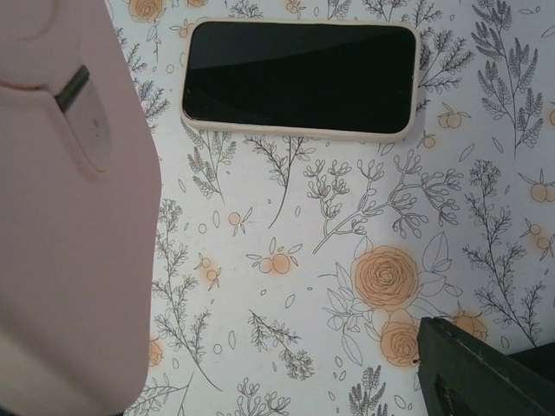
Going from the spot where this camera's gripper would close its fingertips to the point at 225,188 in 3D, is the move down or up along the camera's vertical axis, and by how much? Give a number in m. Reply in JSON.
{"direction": "up", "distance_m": 0.048}

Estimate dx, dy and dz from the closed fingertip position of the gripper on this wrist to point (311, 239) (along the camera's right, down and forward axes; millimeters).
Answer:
(21, -15, 144)

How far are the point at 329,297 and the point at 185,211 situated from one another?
4.37 inches

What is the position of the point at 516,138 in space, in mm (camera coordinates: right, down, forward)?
(146, -43, 229)

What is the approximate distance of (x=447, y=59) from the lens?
23.9 cm

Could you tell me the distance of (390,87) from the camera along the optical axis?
0.755 feet

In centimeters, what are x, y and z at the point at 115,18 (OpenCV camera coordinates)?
(-12.0, -14.0, 27.3)

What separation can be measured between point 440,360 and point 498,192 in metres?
0.175

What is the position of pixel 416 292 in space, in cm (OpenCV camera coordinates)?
(8.5, 5.2, 22.7)

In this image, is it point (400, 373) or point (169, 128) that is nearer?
point (400, 373)

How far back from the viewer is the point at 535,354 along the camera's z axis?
21.2 cm

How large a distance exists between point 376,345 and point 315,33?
20.0 cm

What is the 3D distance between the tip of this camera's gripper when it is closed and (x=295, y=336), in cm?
14.7

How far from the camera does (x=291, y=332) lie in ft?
0.769

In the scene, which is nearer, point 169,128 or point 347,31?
point 347,31

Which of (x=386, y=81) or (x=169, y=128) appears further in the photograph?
(x=169, y=128)

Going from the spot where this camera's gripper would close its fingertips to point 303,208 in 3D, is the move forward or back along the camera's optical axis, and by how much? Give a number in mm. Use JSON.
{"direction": "forward", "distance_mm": 146}

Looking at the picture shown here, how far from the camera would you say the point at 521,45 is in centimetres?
23.4

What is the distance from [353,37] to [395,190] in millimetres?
100

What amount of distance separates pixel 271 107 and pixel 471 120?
125 mm

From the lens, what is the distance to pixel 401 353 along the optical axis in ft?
0.738

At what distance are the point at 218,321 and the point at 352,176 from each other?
0.128m

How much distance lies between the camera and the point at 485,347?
7.5 cm

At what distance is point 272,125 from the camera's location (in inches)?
9.36

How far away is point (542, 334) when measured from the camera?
0.216 metres
